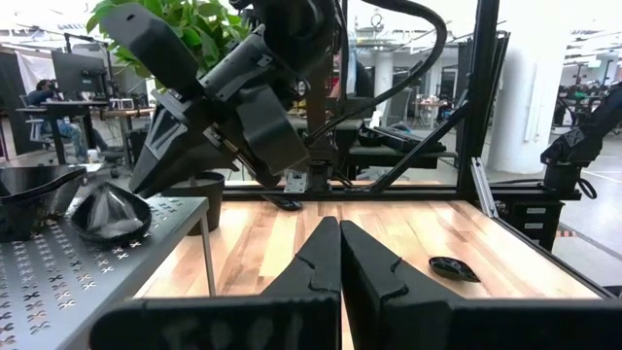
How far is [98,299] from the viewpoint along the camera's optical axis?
0.169m

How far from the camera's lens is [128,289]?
0.606ft

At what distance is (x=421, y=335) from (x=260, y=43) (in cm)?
23.0

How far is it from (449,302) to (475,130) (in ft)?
2.459

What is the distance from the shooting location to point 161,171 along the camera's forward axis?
0.822 feet

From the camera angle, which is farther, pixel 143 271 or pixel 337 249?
pixel 143 271

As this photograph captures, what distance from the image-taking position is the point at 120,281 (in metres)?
0.184

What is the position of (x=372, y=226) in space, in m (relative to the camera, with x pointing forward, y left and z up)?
(0.572, -0.107, -0.087)

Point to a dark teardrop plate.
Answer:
(112, 214)

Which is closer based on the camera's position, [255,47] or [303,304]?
[303,304]

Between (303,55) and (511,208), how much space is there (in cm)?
70.2

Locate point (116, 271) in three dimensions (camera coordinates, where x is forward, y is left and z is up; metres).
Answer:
(0.194, 0.123, -0.058)

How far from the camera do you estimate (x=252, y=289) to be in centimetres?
38.8

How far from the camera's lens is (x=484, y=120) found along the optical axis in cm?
68.6

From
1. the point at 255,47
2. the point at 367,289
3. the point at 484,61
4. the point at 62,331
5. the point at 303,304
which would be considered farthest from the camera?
the point at 484,61

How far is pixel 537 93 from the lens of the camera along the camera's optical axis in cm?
288.4

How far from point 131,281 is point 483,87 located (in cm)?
72.4

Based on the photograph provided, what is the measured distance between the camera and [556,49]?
9.147ft
